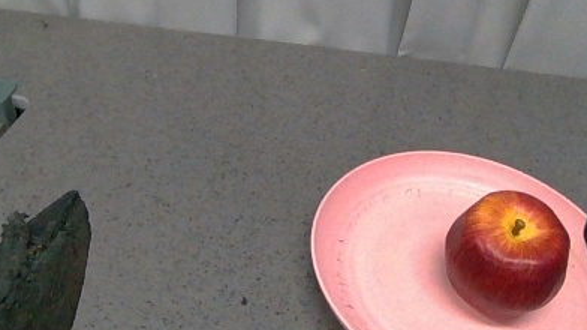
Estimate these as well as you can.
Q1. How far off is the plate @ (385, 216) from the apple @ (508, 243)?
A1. 12.4 cm.

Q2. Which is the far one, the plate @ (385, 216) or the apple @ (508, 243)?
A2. The plate.

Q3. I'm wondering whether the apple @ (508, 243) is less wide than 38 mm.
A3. No.

